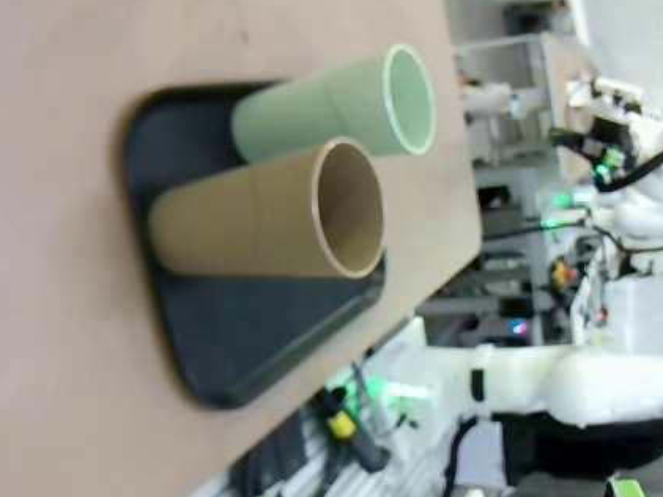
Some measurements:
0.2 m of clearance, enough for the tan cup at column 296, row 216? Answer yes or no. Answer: yes
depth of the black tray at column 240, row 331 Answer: That's 0.480 m.
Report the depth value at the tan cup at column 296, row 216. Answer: Roughly 0.315 m from the viewpoint.
